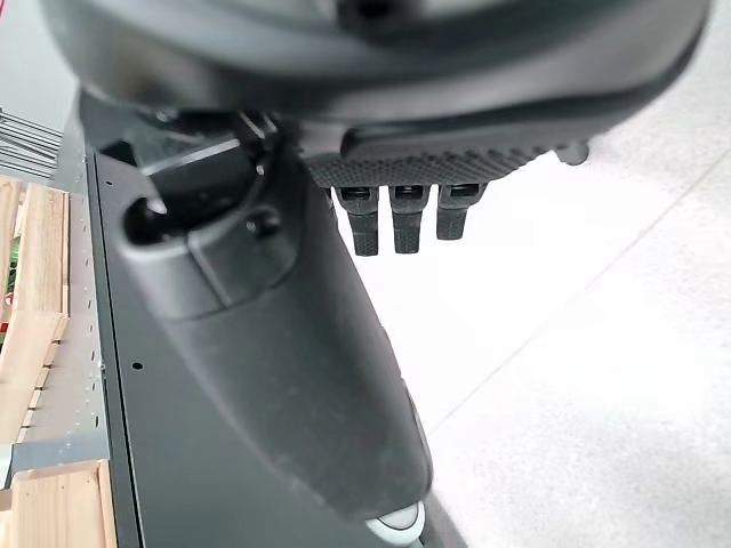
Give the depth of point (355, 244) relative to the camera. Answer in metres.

0.154 metres.

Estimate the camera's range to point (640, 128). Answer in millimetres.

396 millimetres.

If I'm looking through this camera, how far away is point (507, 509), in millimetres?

428 millimetres.

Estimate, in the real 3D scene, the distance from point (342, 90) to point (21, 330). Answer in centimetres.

68.6 centimetres.

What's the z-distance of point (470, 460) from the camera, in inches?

18.5 inches.

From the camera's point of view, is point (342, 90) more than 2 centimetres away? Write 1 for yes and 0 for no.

1

